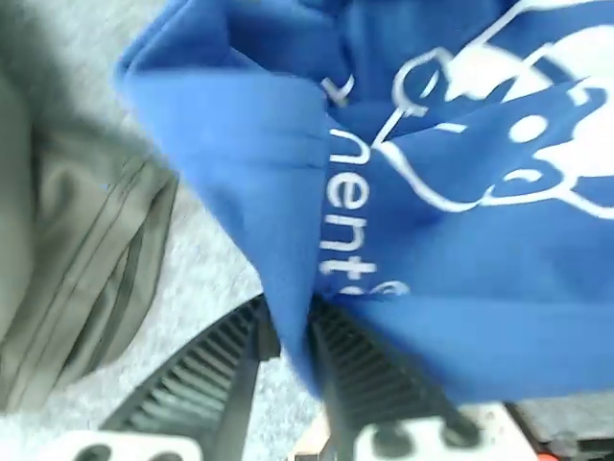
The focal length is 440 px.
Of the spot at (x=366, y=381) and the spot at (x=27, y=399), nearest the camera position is the spot at (x=366, y=381).
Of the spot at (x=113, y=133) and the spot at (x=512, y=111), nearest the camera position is the spot at (x=512, y=111).
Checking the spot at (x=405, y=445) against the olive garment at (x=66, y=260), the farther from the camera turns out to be the olive garment at (x=66, y=260).
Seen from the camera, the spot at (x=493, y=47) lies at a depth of 15.3 centimetres.
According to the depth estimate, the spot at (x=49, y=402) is 24.7 centimetres from the camera.
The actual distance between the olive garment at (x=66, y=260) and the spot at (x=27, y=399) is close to 8.5 centimetres.
